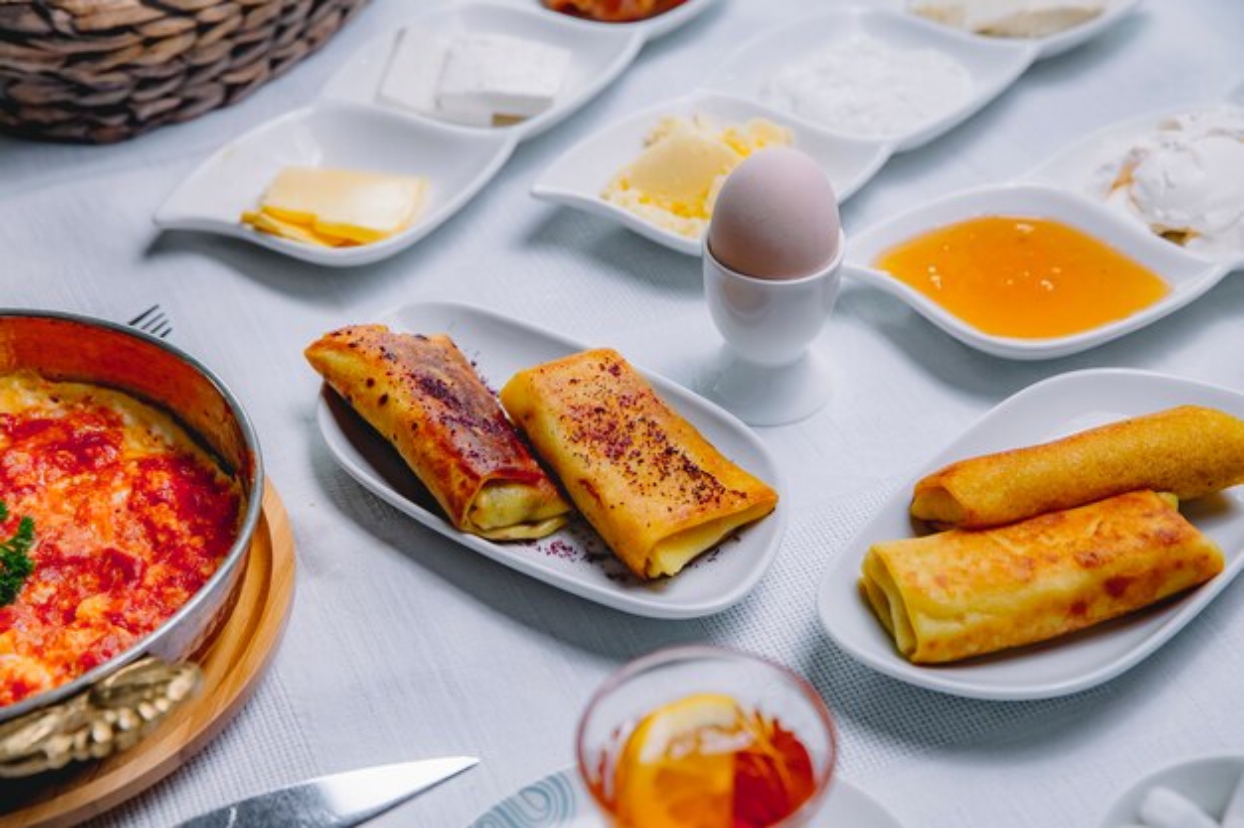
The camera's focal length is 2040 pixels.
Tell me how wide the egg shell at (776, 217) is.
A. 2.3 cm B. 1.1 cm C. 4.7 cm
C

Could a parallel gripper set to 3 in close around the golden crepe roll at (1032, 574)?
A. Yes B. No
A

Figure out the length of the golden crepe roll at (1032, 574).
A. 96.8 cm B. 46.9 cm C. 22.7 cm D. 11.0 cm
D

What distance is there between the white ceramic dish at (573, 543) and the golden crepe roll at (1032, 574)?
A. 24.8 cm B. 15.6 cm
B

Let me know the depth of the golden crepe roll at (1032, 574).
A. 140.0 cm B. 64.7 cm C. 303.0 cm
B

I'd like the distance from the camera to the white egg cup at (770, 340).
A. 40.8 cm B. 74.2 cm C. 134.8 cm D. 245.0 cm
B

